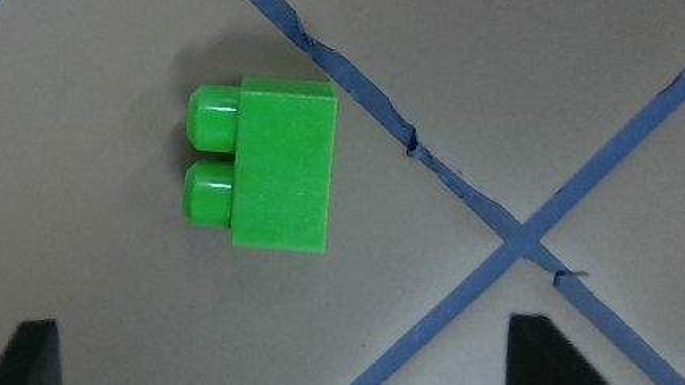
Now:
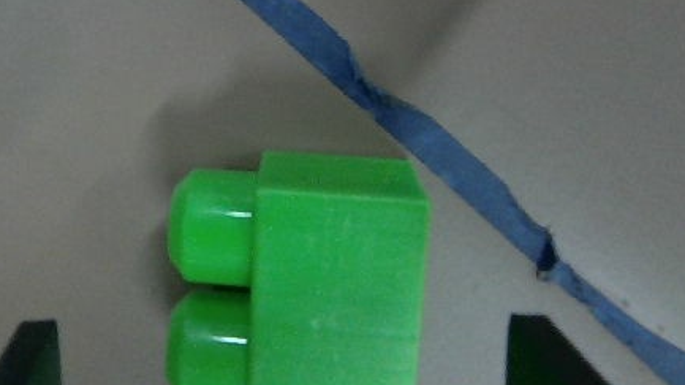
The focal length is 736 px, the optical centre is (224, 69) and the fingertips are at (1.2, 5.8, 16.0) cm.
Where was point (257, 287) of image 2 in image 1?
[238, 150]
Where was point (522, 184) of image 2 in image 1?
[399, 99]
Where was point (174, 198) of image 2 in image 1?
[191, 100]
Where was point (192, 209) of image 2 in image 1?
[201, 106]
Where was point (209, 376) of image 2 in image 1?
[208, 206]
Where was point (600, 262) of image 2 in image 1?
[444, 146]
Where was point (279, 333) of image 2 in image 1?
[250, 176]
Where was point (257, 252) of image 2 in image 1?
[238, 129]
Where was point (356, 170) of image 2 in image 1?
[298, 86]
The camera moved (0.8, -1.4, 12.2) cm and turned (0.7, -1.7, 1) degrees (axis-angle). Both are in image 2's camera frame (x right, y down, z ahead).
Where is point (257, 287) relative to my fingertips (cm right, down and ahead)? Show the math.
In image 1: (238, 150)
Lens distortion: small
Corrected for the turn = (238, 150) rotated by (-0.7, 1.7, -1) degrees = (261, 159)
Shift in y = 159 - 287 = -128 px
Pixels from centre = 159 - 69 = 90 px
Depth = (focal length * move down - pixels from centre * move ahead) / shift = (736 * (-1.4) - 90 * 12.2) / (-128) = (-1030.4 - 1098) / (-128) = -2128.4 / (-128) = 16.6 cm
Right of the camera = (x - centre x) * depth / focal length = (257 - 224) * 16.6 / 736 = 0.7 cm
Down from the camera = (y - centre y) * depth / focal length = (287 - 69) * 16.6 / 736 = 4.9 cm
From the fingertips = (right, down, depth) - fingertips = (0.7, 4.9, 16.6) - (1.2, 5.8, 16.0) = (-0.5, -0.9, 0.6) cm
Would the fingertips close on that exact spot? maybe
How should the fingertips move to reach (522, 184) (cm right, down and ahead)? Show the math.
In image 1: (399, 99)
Lens distortion: small
Corrected for the turn = (399, 99) rotated by (-0.7, 1.7, -1) degrees = (423, 105)
Shift in x = 423 - 522 = -99 px
Pixels from centre = 423 - 224 = 199 px
Depth = (focal length * move right - pixels from centre * move ahead) / shift = (736 * 0.8 - 199 * 12.2) / (-99) = (588.8 - 2427.8) / (-99) = -1839 / (-99) = 18.6 cm
Right of the camera = (x - centre x) * depth / focal length = (522 - 224) * 18.6 / 736 = 7.5 cm
Down from the camera = (y - centre y) * depth / focal length = (184 - 69) * 18.6 / 736 = 2.9 cm
From the fingertips = (right, down, depth) - fingertips = (7.5, 2.9, 18.6) - (1.2, 5.8, 16.0) = (6.3, -2.9, 2.6) cm
Would the fingertips close on that exact spot? no
